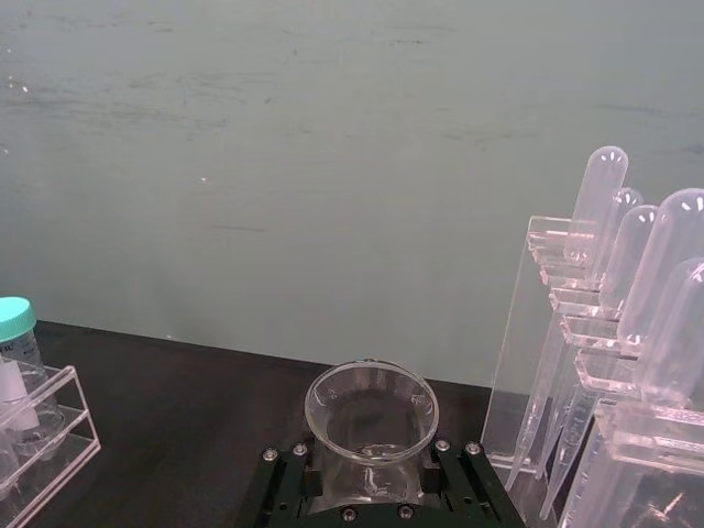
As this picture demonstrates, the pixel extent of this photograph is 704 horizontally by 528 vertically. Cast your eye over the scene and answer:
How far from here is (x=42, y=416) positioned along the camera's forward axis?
278 millimetres

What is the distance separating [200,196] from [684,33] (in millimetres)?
733

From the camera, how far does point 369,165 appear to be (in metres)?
0.680

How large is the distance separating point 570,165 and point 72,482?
0.664m

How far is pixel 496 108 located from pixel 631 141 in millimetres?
186

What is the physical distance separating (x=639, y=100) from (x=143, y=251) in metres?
0.855

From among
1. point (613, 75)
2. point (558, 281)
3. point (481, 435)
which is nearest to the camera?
point (558, 281)

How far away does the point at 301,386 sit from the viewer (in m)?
0.384

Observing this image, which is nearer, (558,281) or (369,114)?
(558,281)

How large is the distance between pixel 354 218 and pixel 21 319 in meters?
0.528

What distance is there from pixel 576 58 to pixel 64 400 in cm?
67.9

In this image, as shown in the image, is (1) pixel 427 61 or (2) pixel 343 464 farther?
(1) pixel 427 61

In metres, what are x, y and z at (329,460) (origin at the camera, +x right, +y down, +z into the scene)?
(-0.006, 0.059, 0.131)

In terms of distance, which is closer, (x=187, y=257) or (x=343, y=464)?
(x=343, y=464)

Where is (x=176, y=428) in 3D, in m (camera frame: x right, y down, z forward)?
(-0.136, 0.128, 0.338)

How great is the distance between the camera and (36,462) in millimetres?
289

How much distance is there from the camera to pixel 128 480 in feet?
0.969

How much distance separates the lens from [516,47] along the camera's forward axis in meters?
0.564

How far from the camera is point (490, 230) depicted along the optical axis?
0.687m

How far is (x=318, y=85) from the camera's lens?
0.641 meters

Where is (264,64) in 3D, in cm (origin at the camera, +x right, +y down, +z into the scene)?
(-12.8, -30.0, 64.4)

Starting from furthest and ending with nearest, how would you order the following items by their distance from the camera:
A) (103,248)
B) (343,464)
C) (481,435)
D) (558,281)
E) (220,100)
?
(103,248), (220,100), (481,435), (558,281), (343,464)

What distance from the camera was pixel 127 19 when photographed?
657 mm
